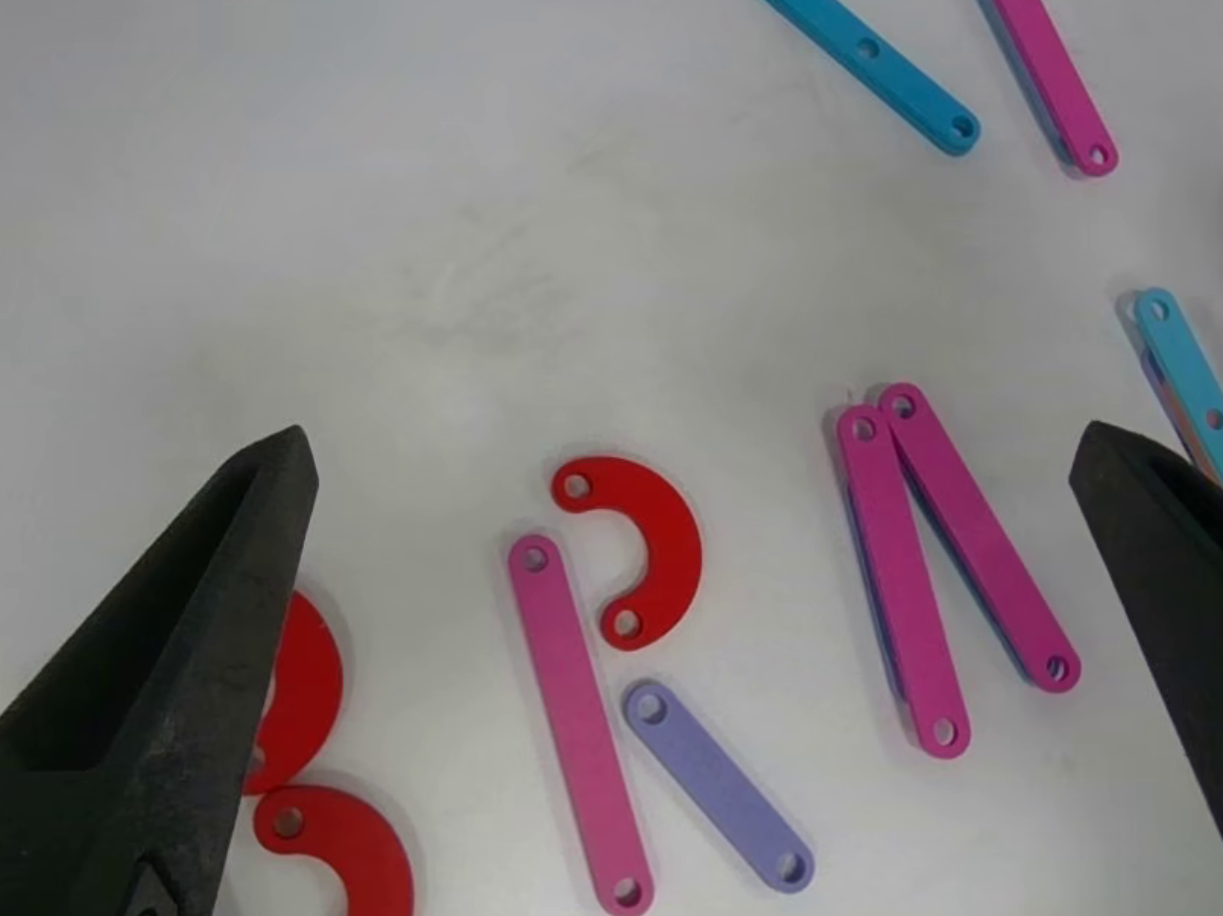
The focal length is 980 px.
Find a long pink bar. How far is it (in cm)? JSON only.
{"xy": [874, 477], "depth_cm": 35.8}
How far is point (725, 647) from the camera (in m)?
0.345
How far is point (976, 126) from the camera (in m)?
0.406
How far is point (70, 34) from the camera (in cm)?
34.3
